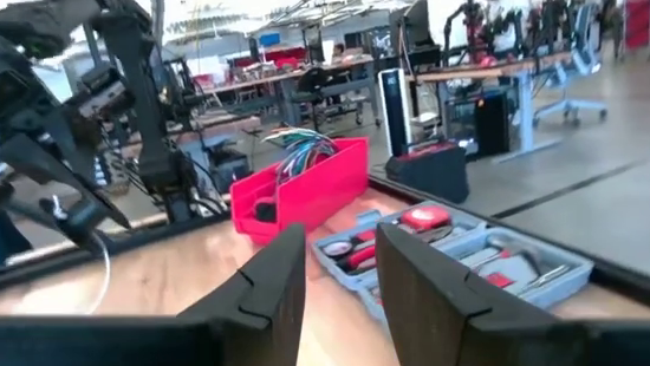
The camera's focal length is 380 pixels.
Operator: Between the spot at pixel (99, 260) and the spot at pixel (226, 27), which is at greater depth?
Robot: From the camera's viewpoint, the farther of the spot at pixel (99, 260) and the spot at pixel (226, 27) is the spot at pixel (226, 27).
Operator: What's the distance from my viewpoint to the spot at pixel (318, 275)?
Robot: The camera sees the spot at pixel (318, 275) at a depth of 0.48 meters.
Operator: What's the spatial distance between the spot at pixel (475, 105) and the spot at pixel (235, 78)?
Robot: The estimated distance from the spot at pixel (235, 78) to the spot at pixel (475, 105) is 2.57 meters.
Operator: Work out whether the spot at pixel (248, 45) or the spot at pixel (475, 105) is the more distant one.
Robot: Measured from the camera, the farther of the spot at pixel (248, 45) and the spot at pixel (475, 105) is the spot at pixel (248, 45).
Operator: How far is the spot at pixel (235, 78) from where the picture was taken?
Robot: The depth of the spot at pixel (235, 78) is 4.29 meters.
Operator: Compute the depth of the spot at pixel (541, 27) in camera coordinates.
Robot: The camera depth at the spot at pixel (541, 27) is 3.04 meters.
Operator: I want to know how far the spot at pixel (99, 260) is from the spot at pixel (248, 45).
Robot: The distance separating the spot at pixel (99, 260) and the spot at pixel (248, 45) is roughly 4.13 meters.
